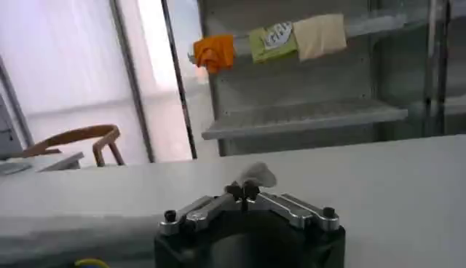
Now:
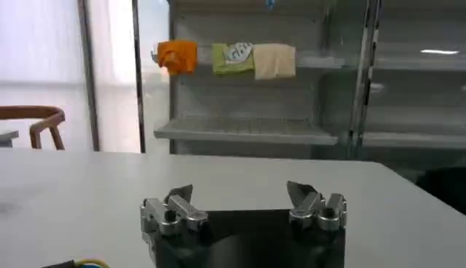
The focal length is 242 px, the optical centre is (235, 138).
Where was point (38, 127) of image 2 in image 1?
[99, 145]
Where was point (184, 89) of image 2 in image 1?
[225, 85]
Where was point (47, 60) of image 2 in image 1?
[97, 82]
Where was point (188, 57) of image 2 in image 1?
[226, 51]
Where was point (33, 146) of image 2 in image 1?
[98, 163]
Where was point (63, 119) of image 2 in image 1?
[119, 134]
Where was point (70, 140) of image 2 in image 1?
[128, 152]
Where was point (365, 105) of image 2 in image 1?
[444, 66]
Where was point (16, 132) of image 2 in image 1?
[81, 153]
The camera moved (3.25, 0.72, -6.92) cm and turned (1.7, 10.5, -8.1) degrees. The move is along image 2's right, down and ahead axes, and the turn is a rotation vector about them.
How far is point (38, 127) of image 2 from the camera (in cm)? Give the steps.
In image 1: (99, 145)
Lens distortion: small
With the camera's turn undone = (99, 145) rotated by (-1.7, -10.5, 8.1) degrees = (33, 128)
Disparity in x = 33 - 38 = -5 px, too small to triangulate
Depth by eye ≈ 131.9 cm
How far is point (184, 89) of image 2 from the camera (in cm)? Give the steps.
In image 1: (225, 85)
Lens distortion: small
With the camera's turn undone = (225, 85) rotated by (-1.7, -10.5, 8.1) degrees = (187, 87)
Disparity in x = 187 - 184 = 3 px, too small to triangulate
Depth by eye ≈ 149.9 cm
